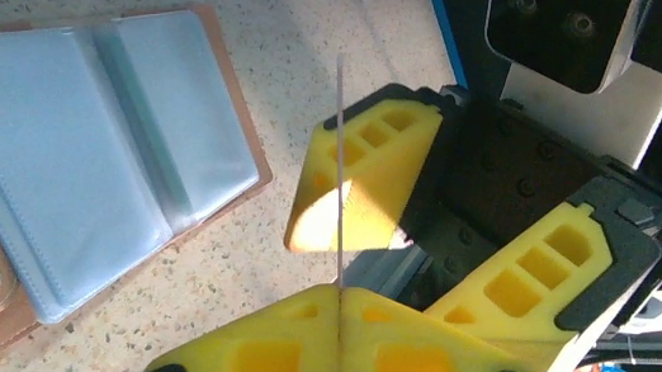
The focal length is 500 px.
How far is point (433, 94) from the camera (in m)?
0.18
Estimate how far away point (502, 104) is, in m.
0.17
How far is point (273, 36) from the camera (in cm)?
32.3
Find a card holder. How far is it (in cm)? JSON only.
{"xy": [79, 161], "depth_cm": 18.2}
